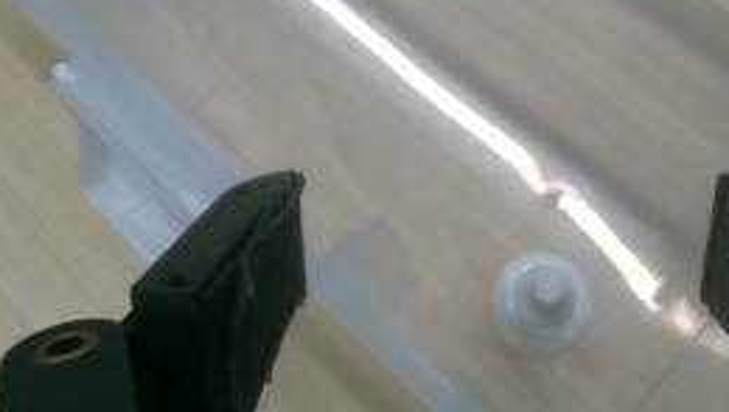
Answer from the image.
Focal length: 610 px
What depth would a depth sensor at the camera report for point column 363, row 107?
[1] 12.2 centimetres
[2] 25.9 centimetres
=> [2]
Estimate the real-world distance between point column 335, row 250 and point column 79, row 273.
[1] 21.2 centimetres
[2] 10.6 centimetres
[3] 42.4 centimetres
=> [2]
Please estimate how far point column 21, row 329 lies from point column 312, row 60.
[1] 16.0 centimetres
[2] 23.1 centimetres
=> [1]
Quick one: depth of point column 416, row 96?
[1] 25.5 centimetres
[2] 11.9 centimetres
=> [1]
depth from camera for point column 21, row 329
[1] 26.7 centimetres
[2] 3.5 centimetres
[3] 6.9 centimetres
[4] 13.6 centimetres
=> [1]
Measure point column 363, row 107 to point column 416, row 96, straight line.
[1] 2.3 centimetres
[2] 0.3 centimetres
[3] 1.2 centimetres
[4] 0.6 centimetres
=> [1]
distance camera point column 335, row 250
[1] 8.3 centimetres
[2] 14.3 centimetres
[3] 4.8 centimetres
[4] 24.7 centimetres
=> [4]
